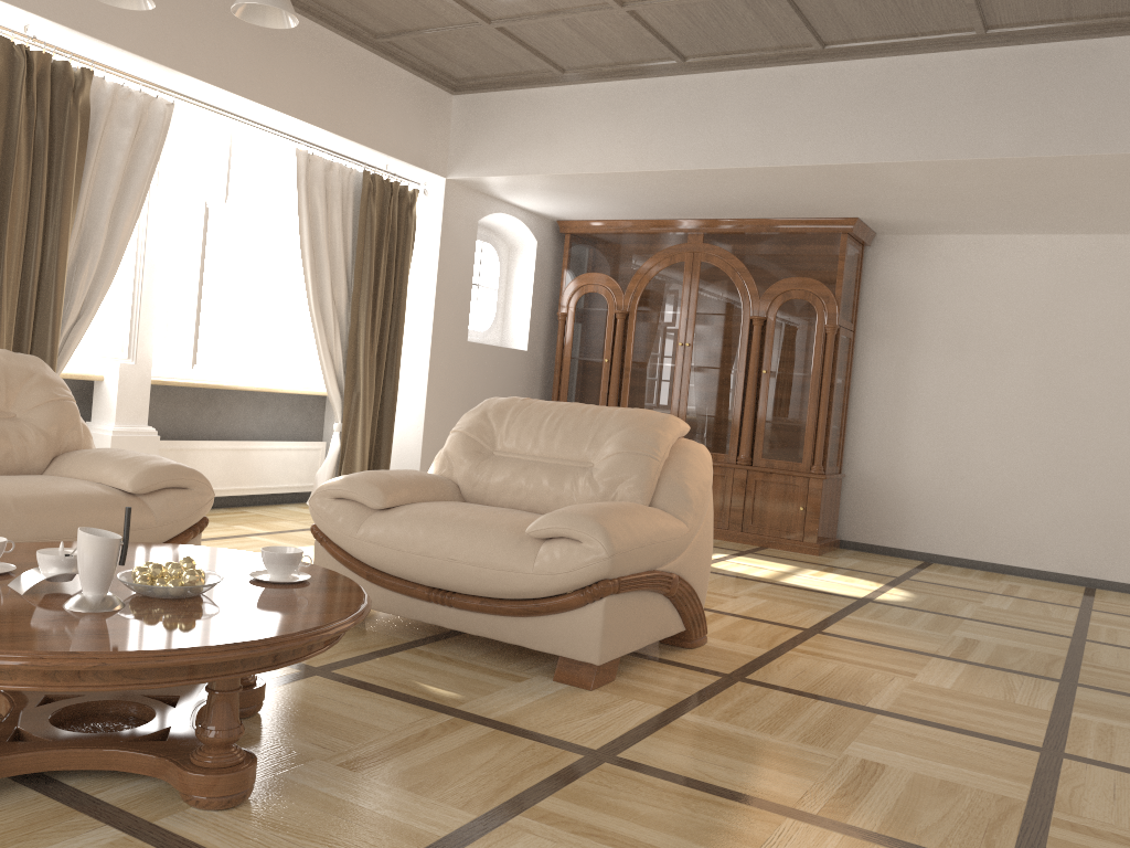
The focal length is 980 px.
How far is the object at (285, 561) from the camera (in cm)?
247.4
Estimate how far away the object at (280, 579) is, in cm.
247.8
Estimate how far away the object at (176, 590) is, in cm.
222.0
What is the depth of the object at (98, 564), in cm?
204.7
